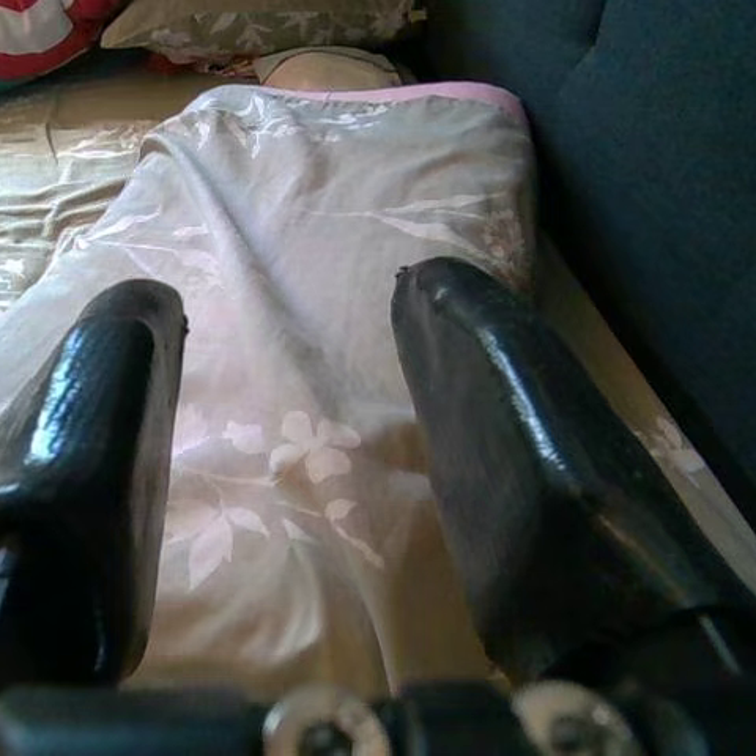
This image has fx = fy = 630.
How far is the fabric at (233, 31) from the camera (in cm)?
84.1
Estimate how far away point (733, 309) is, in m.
0.384
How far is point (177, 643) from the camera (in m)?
0.256
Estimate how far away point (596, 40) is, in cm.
47.8
